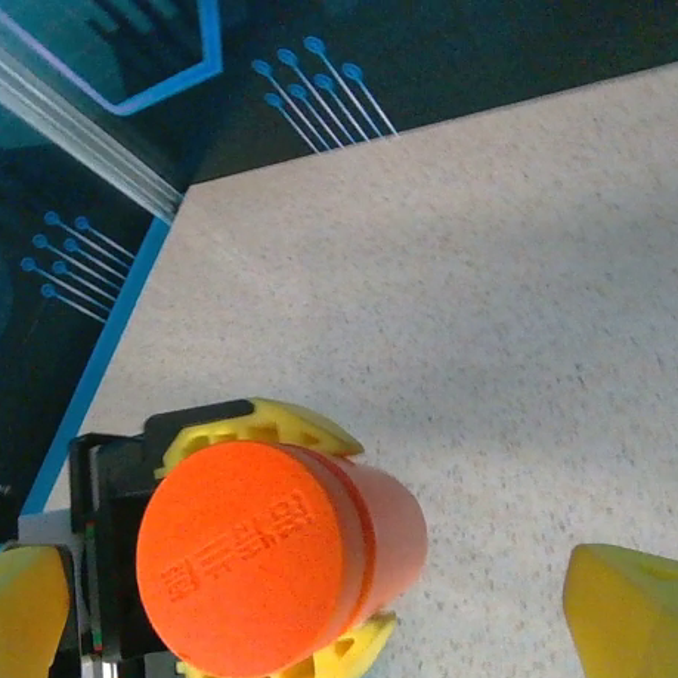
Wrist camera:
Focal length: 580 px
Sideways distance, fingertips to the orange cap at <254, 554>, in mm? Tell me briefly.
12 millimeters to the left or so.
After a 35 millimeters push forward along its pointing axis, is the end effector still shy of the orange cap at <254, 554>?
no
